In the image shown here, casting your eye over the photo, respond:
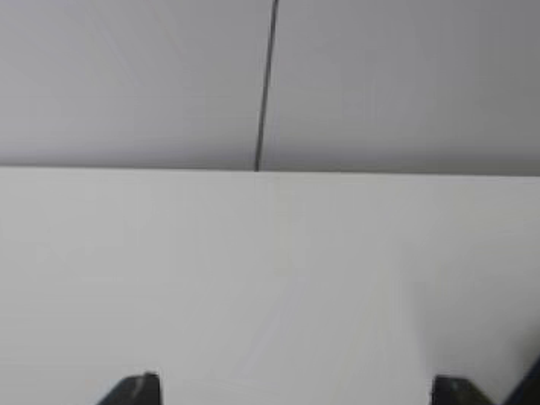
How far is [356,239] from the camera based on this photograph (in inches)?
16.80

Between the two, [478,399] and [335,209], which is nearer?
[478,399]

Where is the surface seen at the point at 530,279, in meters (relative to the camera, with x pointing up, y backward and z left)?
(-0.044, -0.428, -0.150)

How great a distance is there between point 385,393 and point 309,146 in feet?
0.660

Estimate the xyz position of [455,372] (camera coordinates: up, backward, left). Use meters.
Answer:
(-0.081, -0.350, -0.088)

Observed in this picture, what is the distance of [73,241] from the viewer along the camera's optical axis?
38.0cm

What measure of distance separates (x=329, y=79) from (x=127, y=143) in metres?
0.131

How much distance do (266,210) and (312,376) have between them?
128 mm

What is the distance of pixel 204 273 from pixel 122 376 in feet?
0.258

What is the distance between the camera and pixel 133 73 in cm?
44.4

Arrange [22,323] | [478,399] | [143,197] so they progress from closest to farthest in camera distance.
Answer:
1. [478,399]
2. [22,323]
3. [143,197]

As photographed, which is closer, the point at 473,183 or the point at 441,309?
the point at 441,309

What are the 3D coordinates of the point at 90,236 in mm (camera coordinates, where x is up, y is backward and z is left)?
(-18, -385, 92)

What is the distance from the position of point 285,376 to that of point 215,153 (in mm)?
193

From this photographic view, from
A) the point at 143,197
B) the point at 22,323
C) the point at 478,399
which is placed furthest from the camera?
the point at 143,197

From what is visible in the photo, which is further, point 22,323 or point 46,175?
point 46,175

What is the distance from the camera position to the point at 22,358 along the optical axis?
311mm

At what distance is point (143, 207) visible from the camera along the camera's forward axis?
1.355 ft

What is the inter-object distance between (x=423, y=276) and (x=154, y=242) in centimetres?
14.9

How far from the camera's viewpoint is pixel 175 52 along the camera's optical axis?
1.440 feet

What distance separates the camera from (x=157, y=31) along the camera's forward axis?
0.431 m

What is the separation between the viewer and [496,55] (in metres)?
0.465

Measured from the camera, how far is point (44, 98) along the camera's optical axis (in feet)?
1.464
